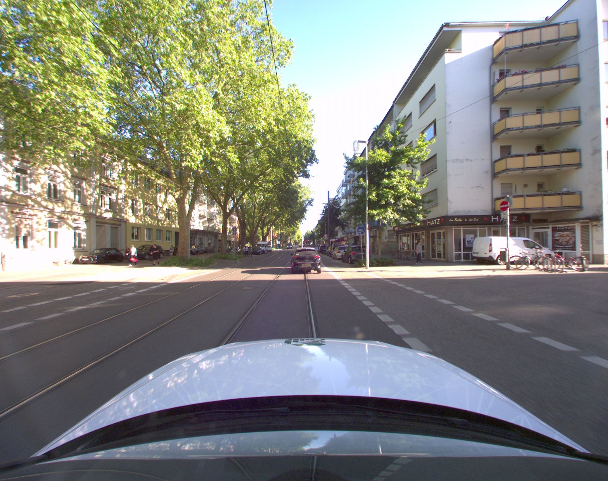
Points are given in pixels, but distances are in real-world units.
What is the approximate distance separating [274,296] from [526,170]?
64.7 feet

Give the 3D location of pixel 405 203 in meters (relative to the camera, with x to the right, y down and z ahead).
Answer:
(7.19, -2.57, 17.69)

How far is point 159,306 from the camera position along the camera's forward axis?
21.8 ft

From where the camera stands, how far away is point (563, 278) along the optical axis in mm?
9688

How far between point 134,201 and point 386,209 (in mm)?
31344

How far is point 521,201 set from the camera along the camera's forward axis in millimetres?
17018

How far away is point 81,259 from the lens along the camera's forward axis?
21.9 meters

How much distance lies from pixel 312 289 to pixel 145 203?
112ft

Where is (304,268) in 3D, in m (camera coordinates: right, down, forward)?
(0.03, 1.45, 13.16)

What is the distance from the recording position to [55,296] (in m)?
8.85

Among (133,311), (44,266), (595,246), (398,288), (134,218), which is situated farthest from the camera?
(134,218)

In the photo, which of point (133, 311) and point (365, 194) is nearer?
point (133, 311)

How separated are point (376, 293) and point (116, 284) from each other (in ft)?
36.9

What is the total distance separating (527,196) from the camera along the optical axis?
17.0 meters

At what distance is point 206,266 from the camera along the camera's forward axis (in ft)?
68.5

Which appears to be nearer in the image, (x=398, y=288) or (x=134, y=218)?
(x=398, y=288)

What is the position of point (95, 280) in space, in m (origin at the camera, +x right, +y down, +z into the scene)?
(-10.83, 2.05, 12.73)

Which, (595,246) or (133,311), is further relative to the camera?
(595,246)

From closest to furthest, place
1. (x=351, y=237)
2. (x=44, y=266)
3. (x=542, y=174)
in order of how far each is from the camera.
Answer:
(x=542, y=174) → (x=44, y=266) → (x=351, y=237)

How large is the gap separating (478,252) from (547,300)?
475 inches

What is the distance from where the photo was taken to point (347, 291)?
26.4ft

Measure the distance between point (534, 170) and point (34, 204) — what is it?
37351mm

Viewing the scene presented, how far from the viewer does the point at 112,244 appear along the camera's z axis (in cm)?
2776
